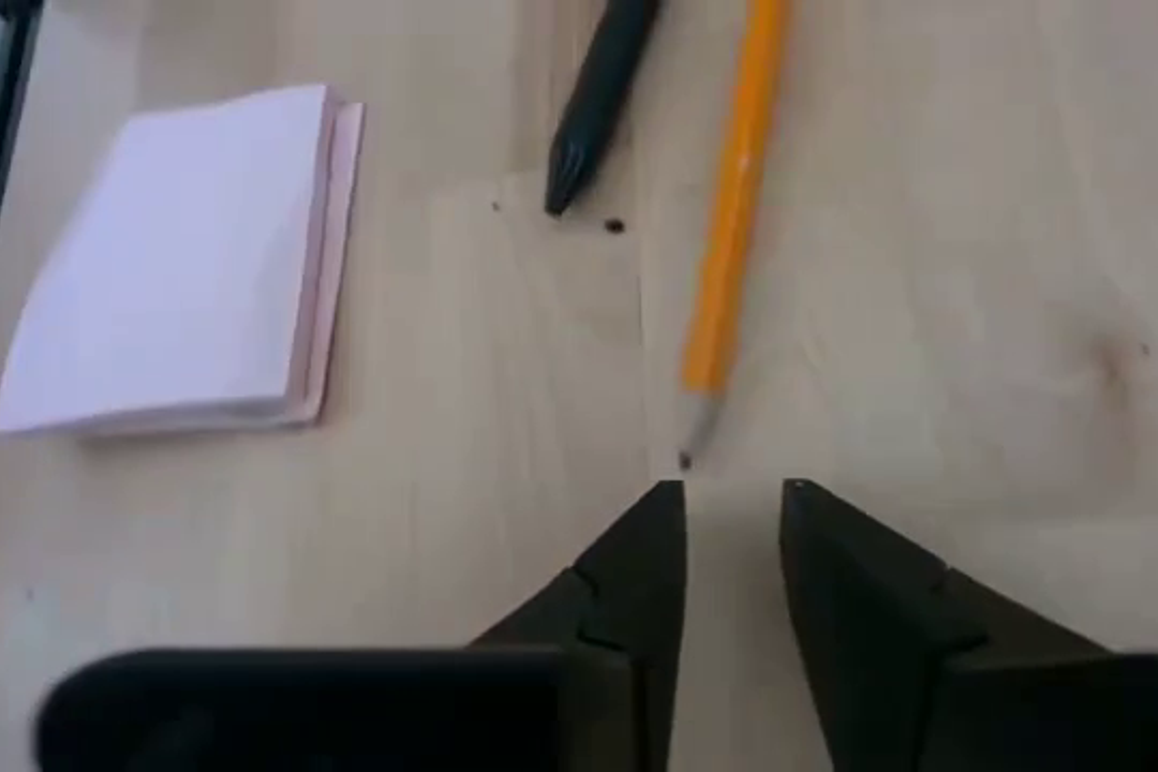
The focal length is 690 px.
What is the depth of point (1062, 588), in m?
0.094
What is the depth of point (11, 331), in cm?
16.9
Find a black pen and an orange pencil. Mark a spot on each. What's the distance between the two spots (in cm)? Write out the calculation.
Black pen: pixel (597, 104), depth ≈ 13.1 cm
Orange pencil: pixel (710, 352), depth ≈ 11.4 cm
Offset in the image plane ≈ 5.2 cm
Depth offset = 13.1 - 11.4 = 1.7 cm
Straight-line distance = sqrt(offset in the image plane^2 + depth offset^2) = sqrt(5.2^2 + 1.7^2) = 5.5 cm
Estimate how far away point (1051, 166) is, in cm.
10.7
